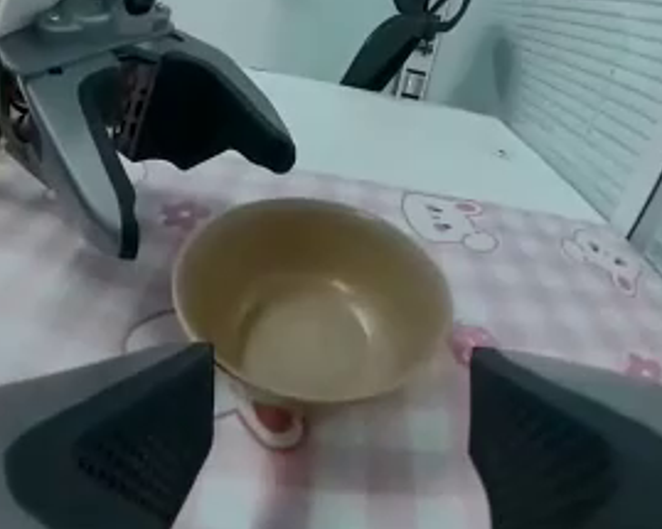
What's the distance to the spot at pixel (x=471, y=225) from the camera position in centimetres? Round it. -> 31
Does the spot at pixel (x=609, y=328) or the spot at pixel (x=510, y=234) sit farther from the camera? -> spot at pixel (x=510, y=234)
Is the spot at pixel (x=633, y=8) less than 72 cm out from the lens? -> yes
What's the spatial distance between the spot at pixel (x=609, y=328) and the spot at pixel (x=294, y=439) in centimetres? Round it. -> 23
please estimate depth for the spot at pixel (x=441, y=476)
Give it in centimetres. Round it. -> 15
